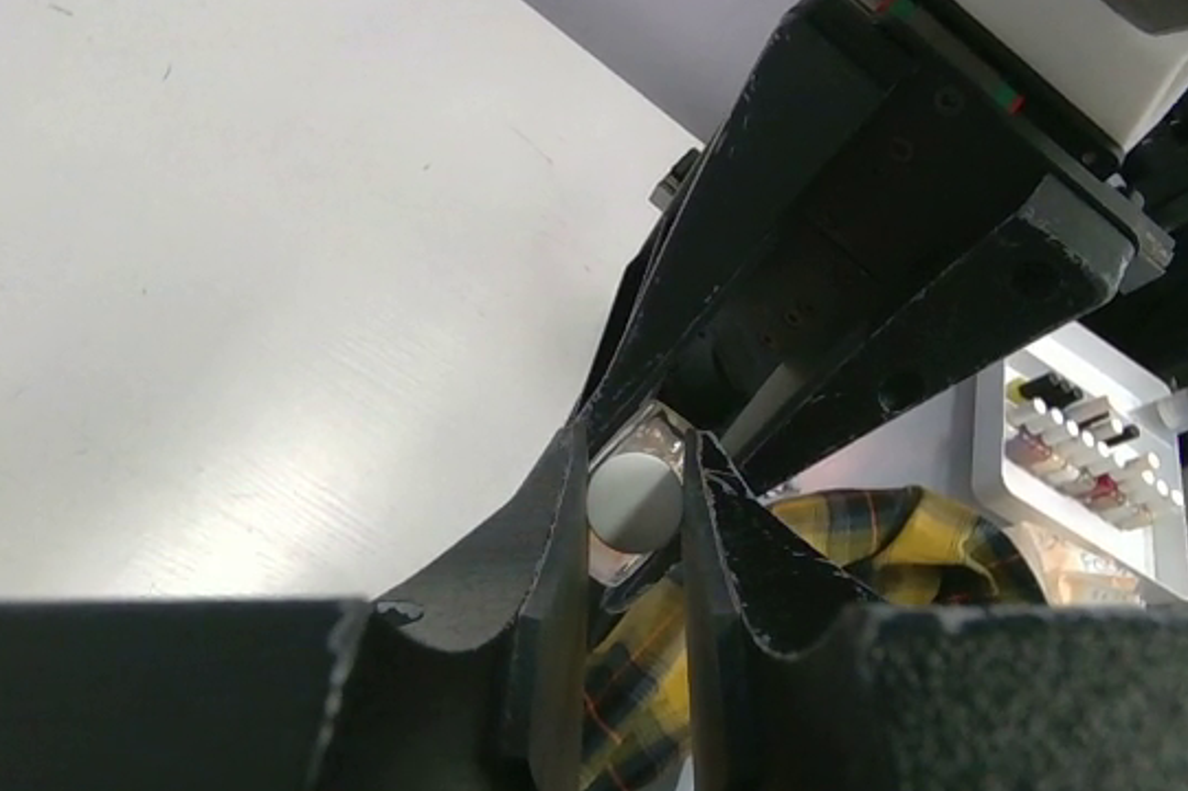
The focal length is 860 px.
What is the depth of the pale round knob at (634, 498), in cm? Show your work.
Real size ~ 1.6 cm
Edges: (634, 453), (634, 552)
Size in pixels = 552 - 453 = 99 px
Depth = focal length * real size / size in pixels = 860 * 1.6 / 99 = 13.9 cm
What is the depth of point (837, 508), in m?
0.612
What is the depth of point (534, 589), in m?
0.081
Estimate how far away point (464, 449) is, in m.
0.558
